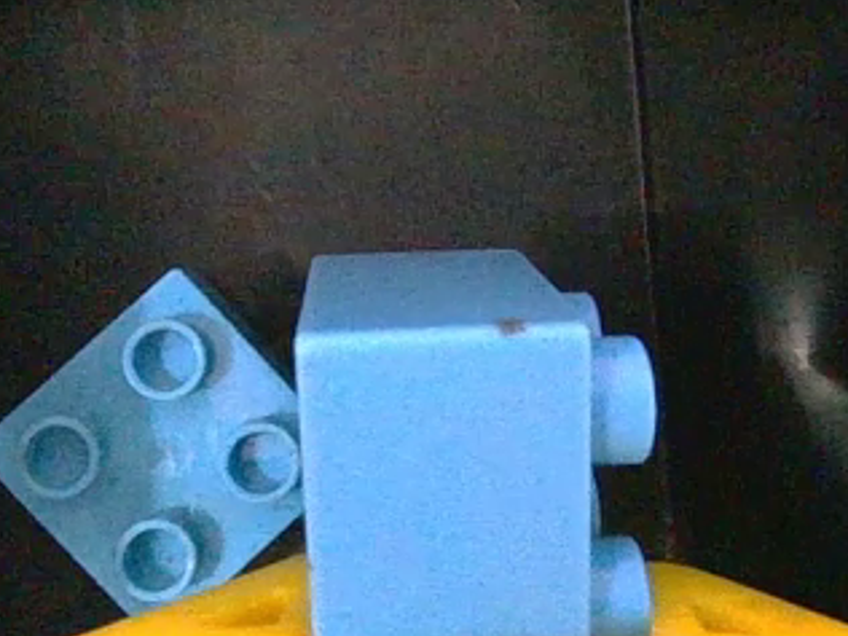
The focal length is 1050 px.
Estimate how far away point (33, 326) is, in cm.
13.7
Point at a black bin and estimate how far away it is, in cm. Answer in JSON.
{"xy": [269, 28], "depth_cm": 14.3}
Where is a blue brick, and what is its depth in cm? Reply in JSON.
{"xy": [444, 511], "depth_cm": 7.4}
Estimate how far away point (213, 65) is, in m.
0.142
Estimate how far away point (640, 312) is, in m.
0.147
